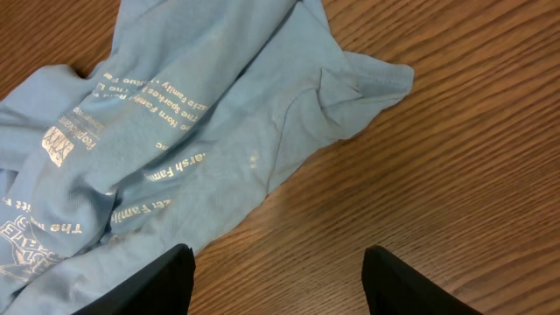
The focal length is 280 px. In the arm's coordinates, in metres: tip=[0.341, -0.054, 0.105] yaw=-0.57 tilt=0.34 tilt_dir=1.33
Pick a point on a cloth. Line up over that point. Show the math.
Cloth: at (152, 147)
Spot straight below the gripper: (295, 187)
Gap right in the picture ≈ -0.111 m
Gap up in the picture ≈ 0.027 m
Picture right, in the arm's axes = (cos(yaw), sin(yaw)) = (cos(-0.57), sin(-0.57)) = (0.842, -0.540)
Picture up, in the arm's axes = (-sin(yaw), cos(yaw)) = (0.540, 0.842)
Move = gap right · picture right + gap up · picture up = -0.111 · (0.842, -0.540) + 0.027 · (0.540, 0.842) = (-0.079, 0.083) m
New position = tip + move = (0.341, -0.054) + (-0.079, 0.083) = (0.262, 0.029) m
Length of the move = √((-0.079)² + 0.083²) = 0.115 m
Lined up before the move (within 0.02 m)? 0.115 ≥ 0.02, so no
